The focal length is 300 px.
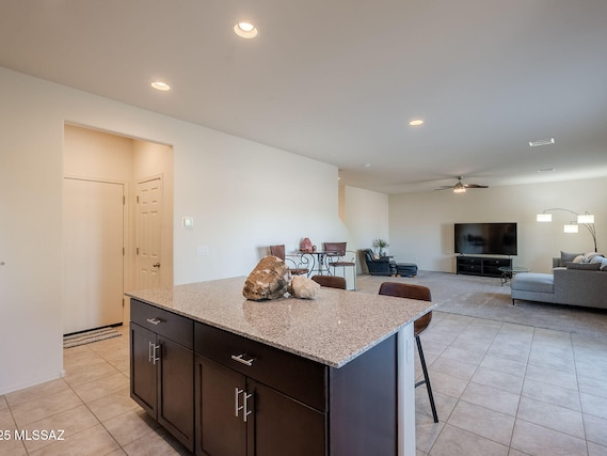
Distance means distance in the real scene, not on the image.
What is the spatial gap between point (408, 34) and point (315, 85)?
99 centimetres

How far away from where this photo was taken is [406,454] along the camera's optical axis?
1547mm

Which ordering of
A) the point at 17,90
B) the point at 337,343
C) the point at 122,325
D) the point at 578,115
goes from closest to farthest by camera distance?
1. the point at 337,343
2. the point at 17,90
3. the point at 578,115
4. the point at 122,325

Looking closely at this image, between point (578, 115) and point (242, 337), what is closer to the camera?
point (242, 337)

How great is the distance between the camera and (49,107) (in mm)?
2906

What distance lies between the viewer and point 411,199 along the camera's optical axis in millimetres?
10589

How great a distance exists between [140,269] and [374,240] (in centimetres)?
750

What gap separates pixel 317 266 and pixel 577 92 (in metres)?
4.33

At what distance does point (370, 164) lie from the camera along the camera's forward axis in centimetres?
608

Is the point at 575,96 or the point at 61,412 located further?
the point at 575,96

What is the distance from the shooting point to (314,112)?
3.51 m

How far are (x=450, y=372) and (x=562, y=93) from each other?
2.92m

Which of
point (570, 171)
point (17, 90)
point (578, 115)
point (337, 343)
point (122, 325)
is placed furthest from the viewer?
point (570, 171)

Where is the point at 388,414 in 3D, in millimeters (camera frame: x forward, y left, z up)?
(1455, -414, -902)

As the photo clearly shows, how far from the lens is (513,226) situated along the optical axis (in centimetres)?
850

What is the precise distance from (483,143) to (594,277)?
2825 mm

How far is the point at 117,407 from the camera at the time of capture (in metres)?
2.43

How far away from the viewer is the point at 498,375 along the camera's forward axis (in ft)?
9.22

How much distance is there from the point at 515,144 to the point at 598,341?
2.86m

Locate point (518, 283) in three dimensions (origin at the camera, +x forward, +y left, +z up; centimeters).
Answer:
(534, -388, -99)

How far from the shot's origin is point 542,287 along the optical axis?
5155mm

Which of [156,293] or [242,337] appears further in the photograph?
[156,293]

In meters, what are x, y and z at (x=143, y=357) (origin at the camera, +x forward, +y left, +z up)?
(2.17, 1.12, -0.91)
